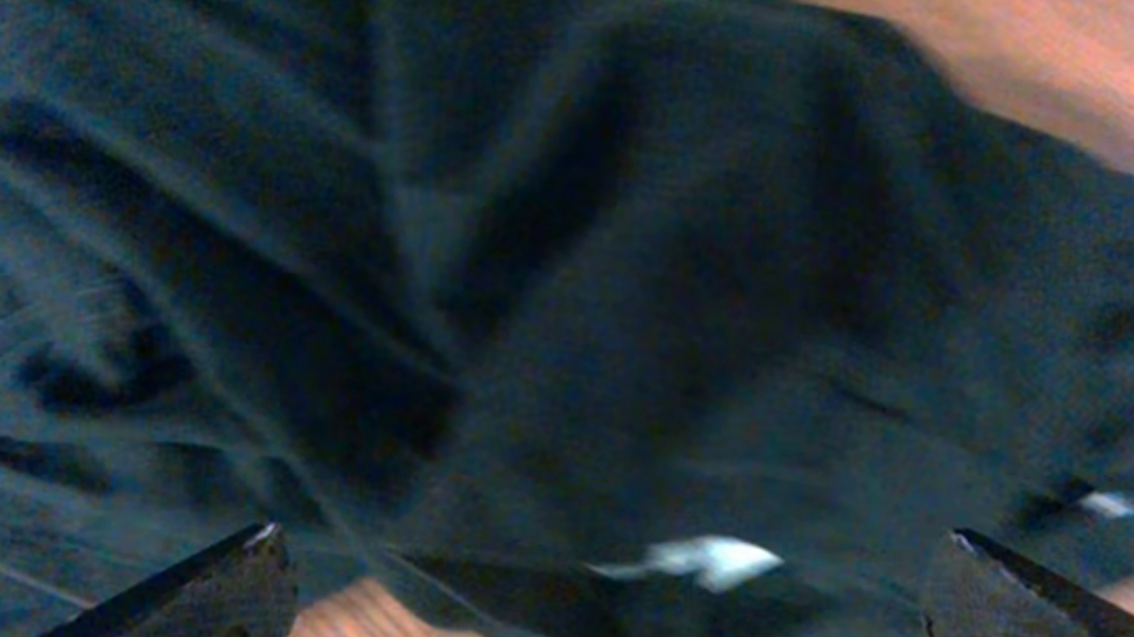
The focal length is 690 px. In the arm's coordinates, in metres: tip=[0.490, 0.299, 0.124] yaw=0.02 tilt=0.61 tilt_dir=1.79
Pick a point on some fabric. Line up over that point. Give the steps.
Fabric: at (505, 259)
Spot straight below the gripper: (663, 488)
Gap right in the image ≈ -0.049 m
Gap up in the image ≈ 0.070 m
Image right, in the arm's axes = (cos(yaw), sin(yaw)) = (cos(0.02), sin(0.02)) = (1.000, 0.020)
Image up, in the arm's axes = (-sin(yaw), cos(yaw)) = (-0.020, 1.000)
Move = gap right × image right + gap up × image up = -0.049 × (1.000, 0.020) + 0.070 × (-0.020, 1.000) = (-0.050, 0.069) m
Goal = tip + move = (0.490, 0.299) + (-0.050, 0.069) = (0.440, 0.368) m
Distance to move = √((-0.050)² + 0.069²) = 0.085 m
Lined up before the move (within 0.02 m)? 0.085 ≥ 0.02, so no
